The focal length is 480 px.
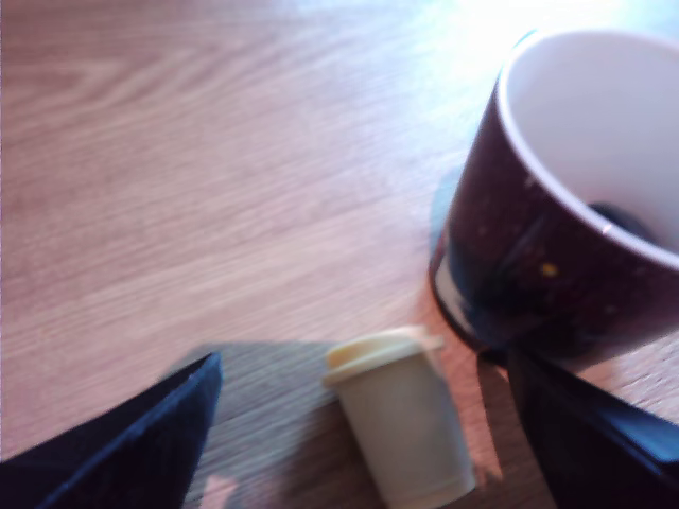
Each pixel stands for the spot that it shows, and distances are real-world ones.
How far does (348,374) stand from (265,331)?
4.4cm

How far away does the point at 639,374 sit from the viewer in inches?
6.49

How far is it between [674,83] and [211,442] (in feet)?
0.545

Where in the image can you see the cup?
[621,222]

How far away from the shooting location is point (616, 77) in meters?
0.141

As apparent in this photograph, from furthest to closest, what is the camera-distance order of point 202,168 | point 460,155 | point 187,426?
point 460,155 > point 202,168 > point 187,426

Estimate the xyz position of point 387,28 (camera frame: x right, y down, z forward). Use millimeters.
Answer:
(26, -121, 257)

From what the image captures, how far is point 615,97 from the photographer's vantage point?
0.144 meters

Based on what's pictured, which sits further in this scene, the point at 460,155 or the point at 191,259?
the point at 460,155

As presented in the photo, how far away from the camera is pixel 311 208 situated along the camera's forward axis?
0.187 m

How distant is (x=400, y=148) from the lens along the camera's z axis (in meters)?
0.210

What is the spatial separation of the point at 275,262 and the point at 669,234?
0.417ft

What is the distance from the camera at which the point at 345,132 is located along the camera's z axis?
0.211 meters

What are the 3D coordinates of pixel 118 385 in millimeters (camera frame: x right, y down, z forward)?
(-65, 39, 143)

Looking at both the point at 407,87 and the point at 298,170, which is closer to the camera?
the point at 298,170

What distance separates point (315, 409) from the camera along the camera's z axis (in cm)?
14.6

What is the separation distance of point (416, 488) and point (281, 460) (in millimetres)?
40

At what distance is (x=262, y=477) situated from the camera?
0.440 ft
